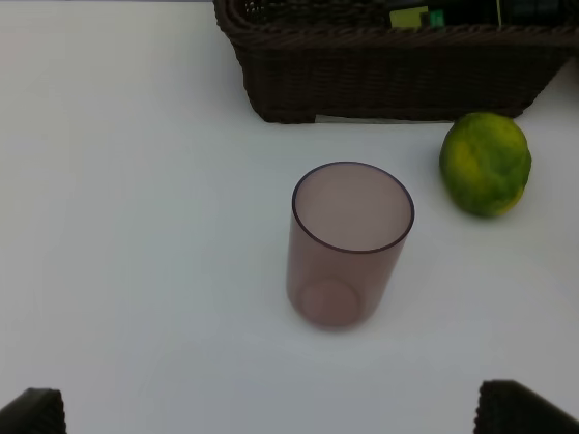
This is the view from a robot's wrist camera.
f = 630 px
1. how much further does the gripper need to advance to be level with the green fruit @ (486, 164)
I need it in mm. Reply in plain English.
Moving straight along its axis, the tool tip reaches the level of the green fruit @ (486, 164) after 316 mm.
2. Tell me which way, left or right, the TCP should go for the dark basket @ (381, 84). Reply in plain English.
To bring the tool in line with the dark basket @ (381, 84), nudge it right.
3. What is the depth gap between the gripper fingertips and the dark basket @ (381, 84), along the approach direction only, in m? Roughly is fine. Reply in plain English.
Projected onto the approach axis, the distance from the fingertips to the dark basket @ (381, 84) comes to 0.40 m.
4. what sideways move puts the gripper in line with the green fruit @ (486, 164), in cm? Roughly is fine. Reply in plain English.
In the left-right direction, the green fruit @ (486, 164) is displaced from the claw by 16 cm right.
